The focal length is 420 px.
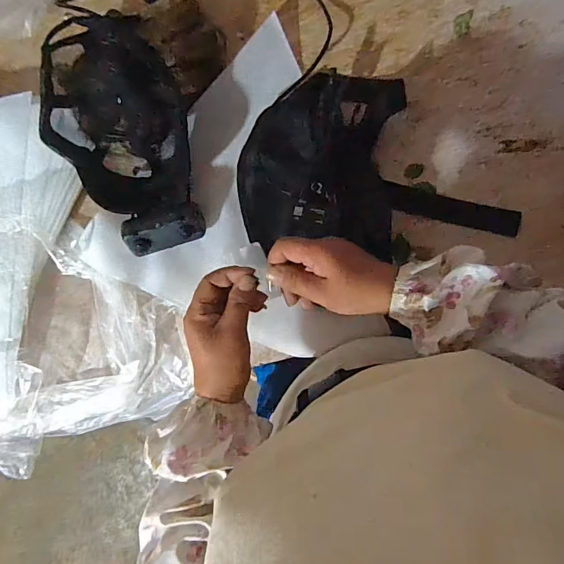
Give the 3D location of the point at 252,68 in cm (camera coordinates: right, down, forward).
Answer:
(-3.9, -28.5, 55.7)

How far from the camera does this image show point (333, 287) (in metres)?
0.370

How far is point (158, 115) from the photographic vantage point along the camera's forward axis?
0.535 m

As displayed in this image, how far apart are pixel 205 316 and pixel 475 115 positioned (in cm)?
43.0

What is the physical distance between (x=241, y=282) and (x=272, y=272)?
3.0 centimetres

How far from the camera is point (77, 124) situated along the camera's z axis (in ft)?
1.852

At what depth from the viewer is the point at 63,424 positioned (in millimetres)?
596

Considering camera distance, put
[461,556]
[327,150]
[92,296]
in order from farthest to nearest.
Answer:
[92,296]
[327,150]
[461,556]

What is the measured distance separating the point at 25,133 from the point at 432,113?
21.23 inches

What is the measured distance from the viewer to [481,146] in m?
0.532

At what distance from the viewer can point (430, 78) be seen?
1.771ft

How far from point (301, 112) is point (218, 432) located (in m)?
0.381

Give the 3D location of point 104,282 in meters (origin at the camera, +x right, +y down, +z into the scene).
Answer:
(-0.241, 0.000, 0.566)

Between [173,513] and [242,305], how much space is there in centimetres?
18.4

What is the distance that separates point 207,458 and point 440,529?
20.4cm

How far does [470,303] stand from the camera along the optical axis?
32.4 centimetres

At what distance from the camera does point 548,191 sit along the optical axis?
0.517 meters

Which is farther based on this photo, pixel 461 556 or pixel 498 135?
pixel 498 135

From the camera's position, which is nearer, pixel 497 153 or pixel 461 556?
pixel 461 556

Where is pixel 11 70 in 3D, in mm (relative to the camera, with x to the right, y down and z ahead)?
(-417, -326, 645)

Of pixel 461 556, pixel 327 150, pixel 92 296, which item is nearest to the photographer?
pixel 461 556

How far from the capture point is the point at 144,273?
0.562 meters
